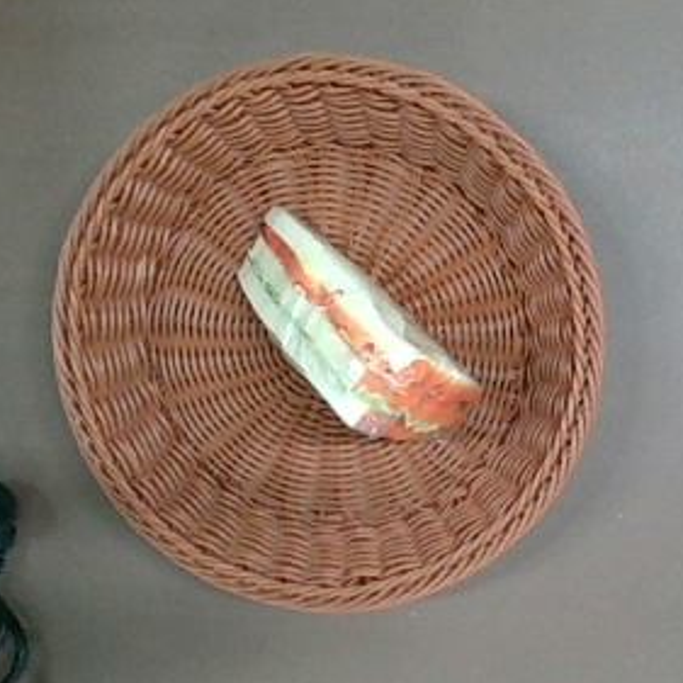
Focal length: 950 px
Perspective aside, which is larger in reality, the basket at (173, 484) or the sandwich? basket
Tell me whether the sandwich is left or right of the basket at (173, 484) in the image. right
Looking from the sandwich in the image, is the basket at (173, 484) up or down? down
